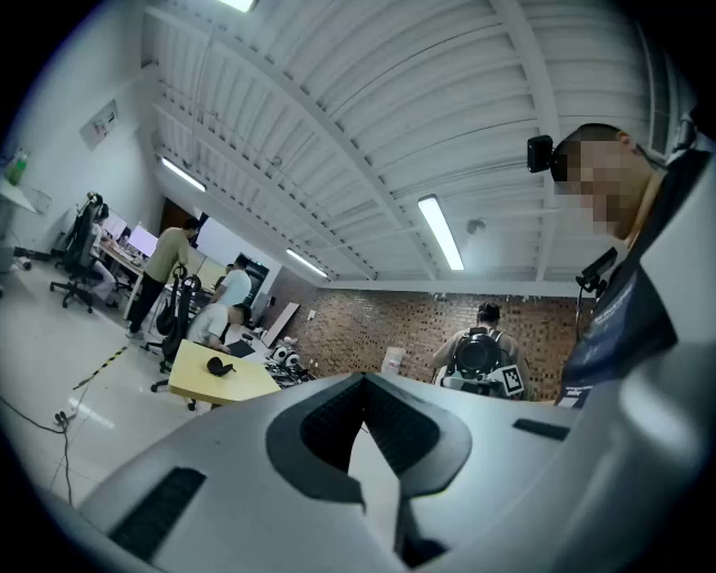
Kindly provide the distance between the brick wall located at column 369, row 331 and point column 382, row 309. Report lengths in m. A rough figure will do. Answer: Measured in 3D, the distance from the brick wall located at column 369, row 331 to point column 382, row 309 is 0.5 m.
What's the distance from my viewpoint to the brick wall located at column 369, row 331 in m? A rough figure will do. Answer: Looking through the camera, the brick wall located at column 369, row 331 is about 3.4 m away.
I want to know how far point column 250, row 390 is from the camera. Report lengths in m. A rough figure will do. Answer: The range from the camera to point column 250, row 390 is 0.7 m.
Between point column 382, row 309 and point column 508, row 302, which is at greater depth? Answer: In terms of distance to the camera, between point column 382, row 309 and point column 508, row 302 the larger belongs to point column 382, row 309.
